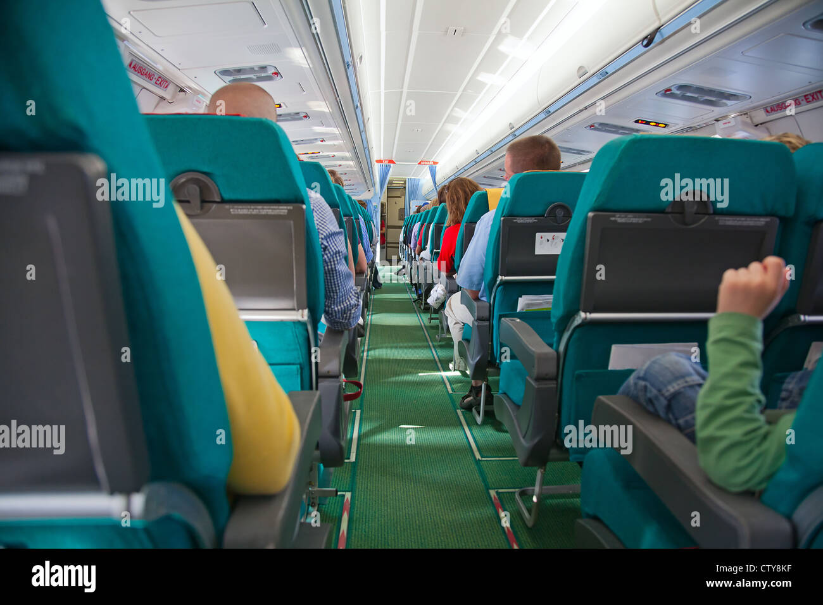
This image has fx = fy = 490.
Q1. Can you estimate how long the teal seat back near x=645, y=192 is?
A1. 71 cm

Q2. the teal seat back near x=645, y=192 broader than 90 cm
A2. No

